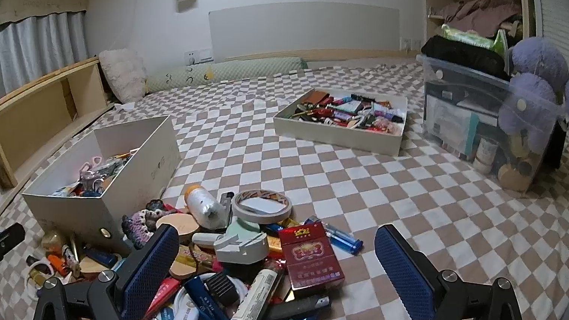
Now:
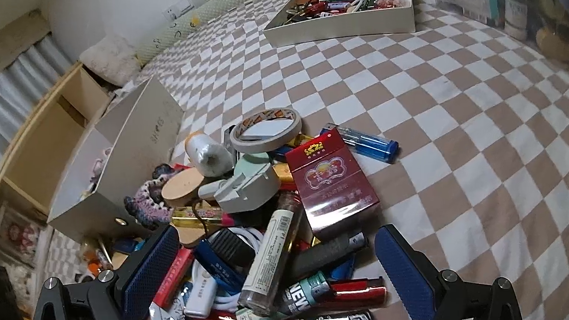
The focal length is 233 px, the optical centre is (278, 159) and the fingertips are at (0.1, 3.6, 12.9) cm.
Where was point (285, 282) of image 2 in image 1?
out of view
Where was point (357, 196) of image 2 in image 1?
[329, 271]
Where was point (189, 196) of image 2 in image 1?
[185, 237]
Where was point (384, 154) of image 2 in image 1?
[351, 248]
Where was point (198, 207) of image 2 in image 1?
[192, 249]
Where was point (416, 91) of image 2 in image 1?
[385, 206]
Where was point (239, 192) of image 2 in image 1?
[241, 248]
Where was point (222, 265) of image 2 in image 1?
[210, 300]
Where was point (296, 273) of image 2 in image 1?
[271, 318]
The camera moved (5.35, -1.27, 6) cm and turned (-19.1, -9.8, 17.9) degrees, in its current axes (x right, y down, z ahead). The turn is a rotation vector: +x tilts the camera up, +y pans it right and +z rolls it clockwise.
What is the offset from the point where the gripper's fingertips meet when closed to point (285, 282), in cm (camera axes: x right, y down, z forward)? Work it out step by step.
Match in image 1: out of view, so can't triangulate
Estimated depth ≈ 16.5 cm
Right of the camera ≈ 0.6 cm
Down from the camera ≈ 9.7 cm
From the fingertips = (right, down, depth) − fingertips = (0.6, 9.7, 16.5) − (0.1, 3.6, 12.9) = (0.5, 6.1, 3.6) cm
Is that point where the fingertips would close? no
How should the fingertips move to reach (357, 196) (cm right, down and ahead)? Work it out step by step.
Match in image 1: (329, 271)
Lens distortion: too large to triangulate
Estimated depth ≈ 16.4 cm
Right of the camera ≈ 5.9 cm
Down from the camera ≈ 2.7 cm
From the fingertips = (right, down, depth) − fingertips = (5.9, 2.7, 16.4) − (0.1, 3.6, 12.9) = (5.8, -0.9, 3.5) cm
Is that point where the fingertips would close? no
